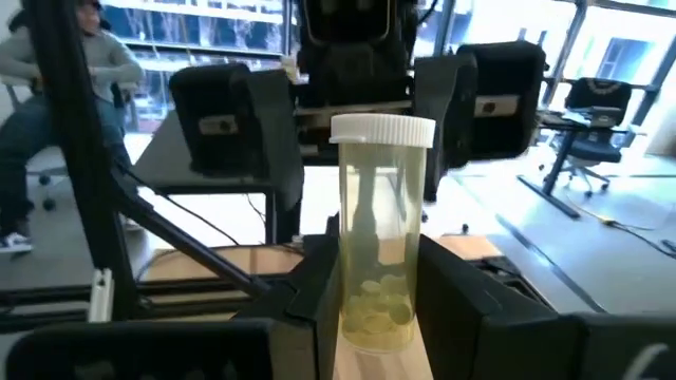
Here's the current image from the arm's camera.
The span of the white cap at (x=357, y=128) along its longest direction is 3 centimetres.
